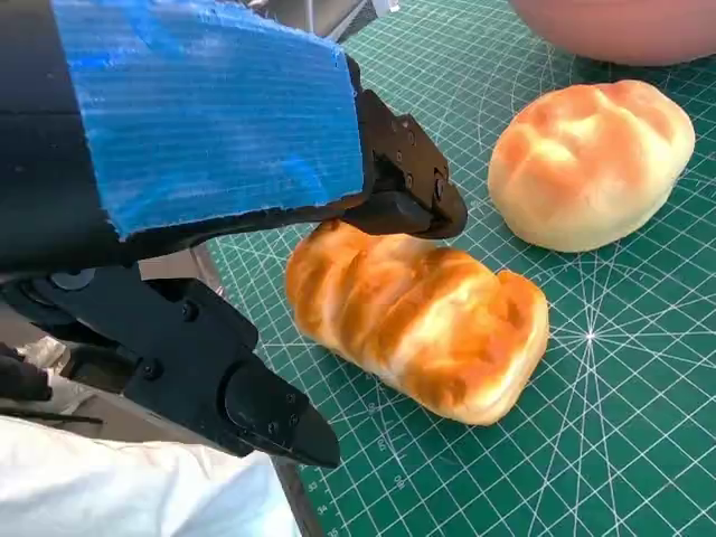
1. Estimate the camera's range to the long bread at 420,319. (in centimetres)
14.2 centimetres
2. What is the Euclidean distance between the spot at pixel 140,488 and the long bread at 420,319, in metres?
0.547 metres
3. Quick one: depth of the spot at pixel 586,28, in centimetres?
20.1 centimetres
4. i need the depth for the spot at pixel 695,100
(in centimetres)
21.2 centimetres
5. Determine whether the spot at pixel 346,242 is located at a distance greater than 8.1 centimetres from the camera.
yes
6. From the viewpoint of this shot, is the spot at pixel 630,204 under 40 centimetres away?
yes
